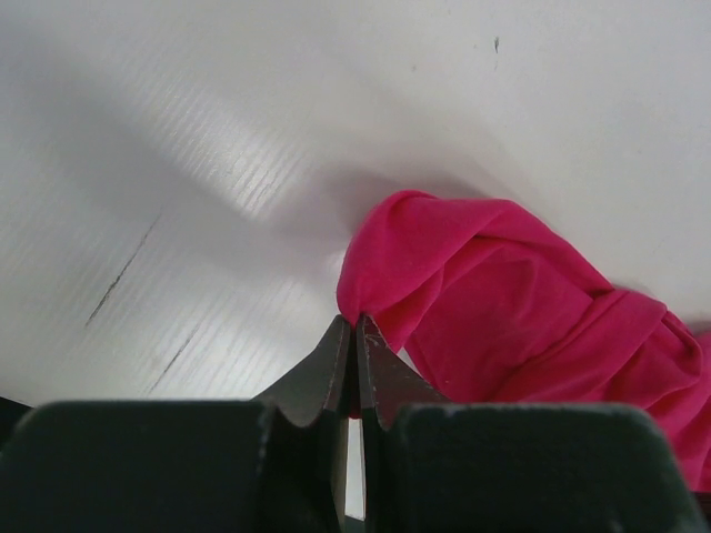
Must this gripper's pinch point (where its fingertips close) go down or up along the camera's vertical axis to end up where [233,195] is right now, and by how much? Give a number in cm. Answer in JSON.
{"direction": "up", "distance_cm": 5.2}

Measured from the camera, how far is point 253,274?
20.9 centimetres

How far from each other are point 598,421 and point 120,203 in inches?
7.61

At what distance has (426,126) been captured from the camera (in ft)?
0.727

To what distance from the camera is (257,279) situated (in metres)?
0.211

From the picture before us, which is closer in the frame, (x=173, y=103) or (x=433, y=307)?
(x=173, y=103)

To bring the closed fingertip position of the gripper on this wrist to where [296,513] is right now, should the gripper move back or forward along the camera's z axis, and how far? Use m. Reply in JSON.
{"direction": "back", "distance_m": 0.102}

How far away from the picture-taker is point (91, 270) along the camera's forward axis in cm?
18.3

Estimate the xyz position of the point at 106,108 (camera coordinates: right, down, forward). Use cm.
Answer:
(-9.9, -6.5, 17.0)

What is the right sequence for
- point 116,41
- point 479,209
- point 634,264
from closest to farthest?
point 116,41 < point 479,209 < point 634,264

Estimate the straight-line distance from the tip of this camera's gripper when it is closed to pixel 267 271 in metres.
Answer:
0.077

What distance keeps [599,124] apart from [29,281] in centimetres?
31.0

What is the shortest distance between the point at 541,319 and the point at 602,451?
0.825 ft

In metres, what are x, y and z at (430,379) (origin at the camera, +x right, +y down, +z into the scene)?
(0.043, 0.063, 0.260)

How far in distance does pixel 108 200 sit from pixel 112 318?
0.169ft

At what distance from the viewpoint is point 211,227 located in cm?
19.6

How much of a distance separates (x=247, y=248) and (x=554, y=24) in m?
0.204

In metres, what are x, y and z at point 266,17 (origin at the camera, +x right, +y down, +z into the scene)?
(-0.039, -0.108, 0.183)

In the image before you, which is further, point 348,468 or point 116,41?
point 116,41

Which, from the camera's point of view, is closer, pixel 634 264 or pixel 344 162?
pixel 344 162

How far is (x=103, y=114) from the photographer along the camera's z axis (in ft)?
0.560

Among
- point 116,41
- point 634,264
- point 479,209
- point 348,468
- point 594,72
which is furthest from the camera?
point 634,264

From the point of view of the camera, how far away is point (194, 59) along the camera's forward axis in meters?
0.177

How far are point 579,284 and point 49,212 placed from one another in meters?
0.284

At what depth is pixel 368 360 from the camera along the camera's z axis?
0.329 ft

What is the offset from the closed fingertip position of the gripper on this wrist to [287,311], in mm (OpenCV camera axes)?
(-34, 2, 71)

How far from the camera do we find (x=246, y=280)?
20.9 cm
